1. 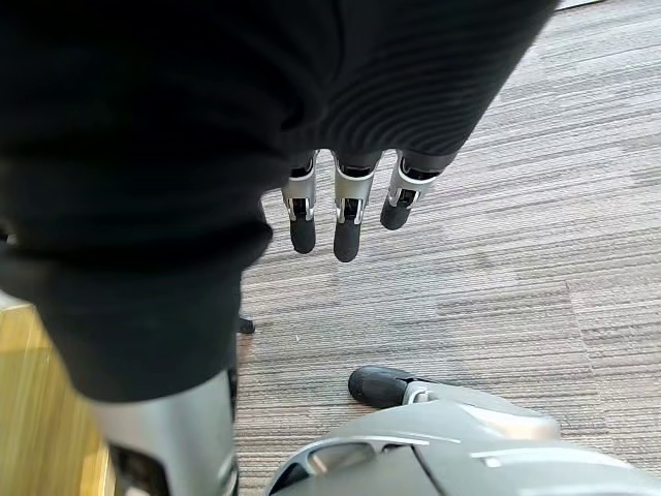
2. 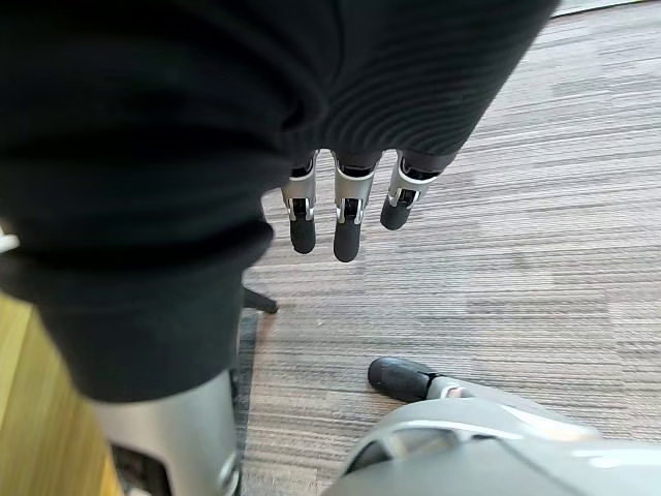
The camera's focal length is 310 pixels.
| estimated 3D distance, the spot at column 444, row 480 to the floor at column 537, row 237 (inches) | 20 |
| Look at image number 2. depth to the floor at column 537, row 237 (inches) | 20 |
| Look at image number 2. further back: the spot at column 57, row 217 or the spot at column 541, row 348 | spot at column 541, row 348 |
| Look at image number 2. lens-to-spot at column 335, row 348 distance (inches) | 22 |
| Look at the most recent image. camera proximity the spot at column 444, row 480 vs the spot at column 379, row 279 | spot at column 444, row 480 |
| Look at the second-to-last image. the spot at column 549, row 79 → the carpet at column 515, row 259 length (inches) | 15 |
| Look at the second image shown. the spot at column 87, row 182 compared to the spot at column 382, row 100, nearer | spot at column 87, row 182 |
